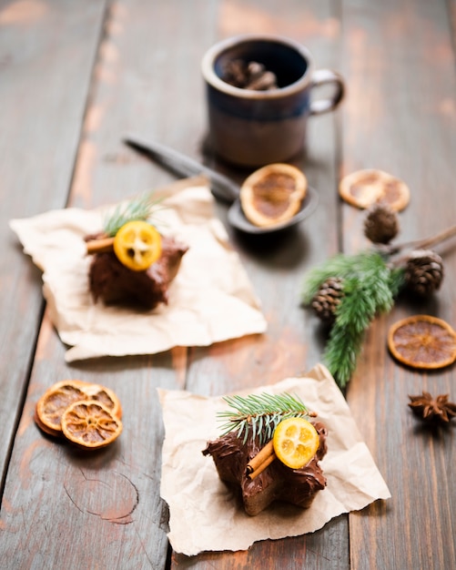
how long the dried citrus slice at (68, 397) in real life
Give it in cm.

4.8 centimetres

Let's figure out how wide the chocolate covered dessert at (268, 466) is. Give it in cm.

6.6 centimetres

Between the blue ceramic mug at (265, 109) and the crumpled parchment paper at (190, 294), what's the distance in cm?

14.3 centimetres

What's the distance to the dried citrus slice at (68, 397) from the camera position in cm?

66.3 centimetres

Tell me the distance between the chocolate covered dessert at (268, 466) and the dried citrus slice at (68, 397). Give it in cm.

13.3 centimetres

